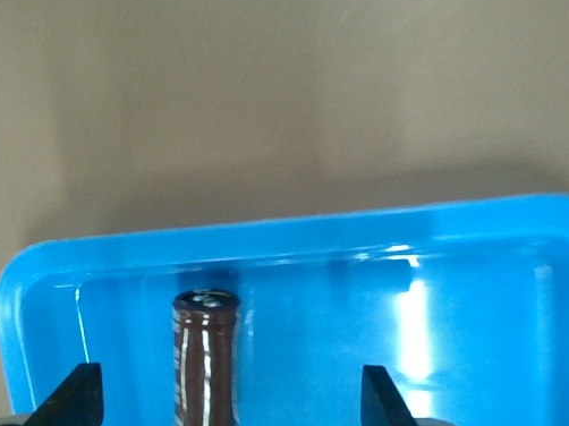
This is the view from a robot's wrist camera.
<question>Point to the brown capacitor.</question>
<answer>205,367</answer>
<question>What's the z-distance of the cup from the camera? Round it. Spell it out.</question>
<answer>not found</answer>
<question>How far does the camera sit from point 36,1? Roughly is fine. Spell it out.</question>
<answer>two hundred millimetres</answer>
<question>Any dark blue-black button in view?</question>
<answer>no</answer>
